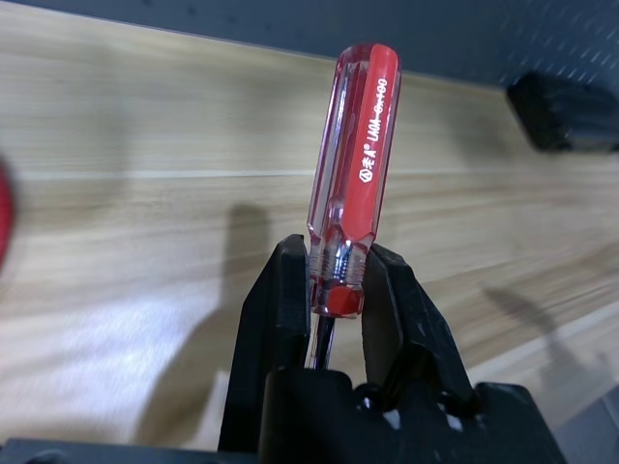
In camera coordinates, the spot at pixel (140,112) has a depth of 20.8 centimeters.
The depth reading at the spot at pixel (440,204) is 26.0 centimeters.
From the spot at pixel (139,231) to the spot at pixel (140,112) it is 7.3 centimeters.
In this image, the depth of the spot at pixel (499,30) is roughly 33.0 centimeters.
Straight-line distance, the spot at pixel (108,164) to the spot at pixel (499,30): 33.5 centimeters.
